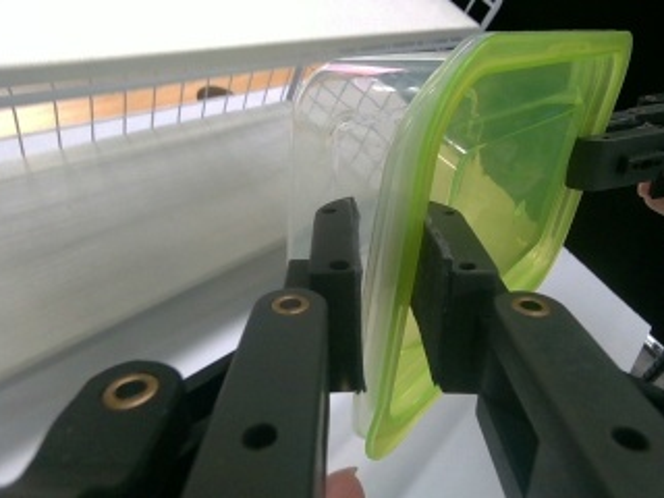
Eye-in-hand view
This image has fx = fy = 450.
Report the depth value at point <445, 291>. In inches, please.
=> 3.2 in
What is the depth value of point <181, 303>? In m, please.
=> 0.336 m
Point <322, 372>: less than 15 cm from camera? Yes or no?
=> yes
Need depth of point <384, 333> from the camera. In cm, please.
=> 10.6 cm
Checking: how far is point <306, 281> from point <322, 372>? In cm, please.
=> 2.7 cm
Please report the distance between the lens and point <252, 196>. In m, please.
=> 0.407 m
